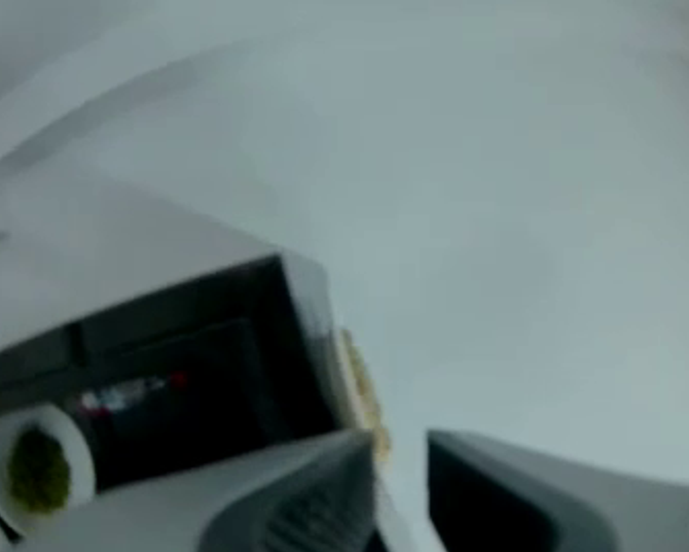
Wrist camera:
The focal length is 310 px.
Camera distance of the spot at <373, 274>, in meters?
0.49m
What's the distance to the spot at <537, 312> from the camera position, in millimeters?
487mm
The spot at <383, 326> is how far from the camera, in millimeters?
492mm
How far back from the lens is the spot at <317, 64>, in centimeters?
49cm
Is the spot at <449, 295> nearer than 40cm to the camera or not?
No
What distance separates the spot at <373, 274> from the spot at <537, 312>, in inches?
12in
